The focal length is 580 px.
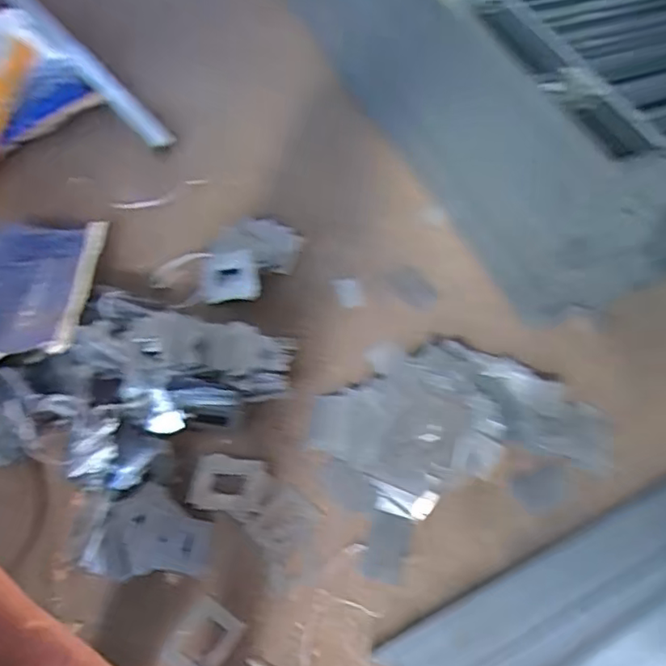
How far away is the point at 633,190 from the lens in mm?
1434

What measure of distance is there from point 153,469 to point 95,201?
36.09 inches

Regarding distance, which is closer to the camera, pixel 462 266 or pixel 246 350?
pixel 246 350

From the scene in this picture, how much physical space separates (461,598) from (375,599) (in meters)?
0.197

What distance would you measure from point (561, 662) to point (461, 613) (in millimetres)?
223

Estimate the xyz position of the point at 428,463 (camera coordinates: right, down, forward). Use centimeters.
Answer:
(24.3, 33.1, 144.5)

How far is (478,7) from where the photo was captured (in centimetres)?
188.2

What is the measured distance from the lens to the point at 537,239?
71.23 inches

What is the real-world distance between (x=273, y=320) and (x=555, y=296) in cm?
81.1

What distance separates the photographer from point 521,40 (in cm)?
166.3

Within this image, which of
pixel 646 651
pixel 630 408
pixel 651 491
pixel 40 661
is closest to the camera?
pixel 40 661

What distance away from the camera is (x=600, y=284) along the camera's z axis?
1.702 meters

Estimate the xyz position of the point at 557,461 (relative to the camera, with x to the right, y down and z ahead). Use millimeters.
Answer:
(575, 331, 1452)

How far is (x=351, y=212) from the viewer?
1.784 metres

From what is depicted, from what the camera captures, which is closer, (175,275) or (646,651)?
(646,651)

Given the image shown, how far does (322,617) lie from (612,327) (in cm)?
116.0

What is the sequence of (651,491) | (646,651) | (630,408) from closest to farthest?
(646,651) < (651,491) < (630,408)

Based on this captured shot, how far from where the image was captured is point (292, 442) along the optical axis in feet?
4.869

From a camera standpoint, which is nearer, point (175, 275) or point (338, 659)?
point (338, 659)

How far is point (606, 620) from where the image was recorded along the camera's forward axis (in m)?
1.230

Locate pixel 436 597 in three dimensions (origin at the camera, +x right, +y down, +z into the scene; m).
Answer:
(0.237, 0.604, 1.288)

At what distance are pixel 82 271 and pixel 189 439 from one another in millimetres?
549

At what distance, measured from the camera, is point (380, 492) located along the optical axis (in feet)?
4.693
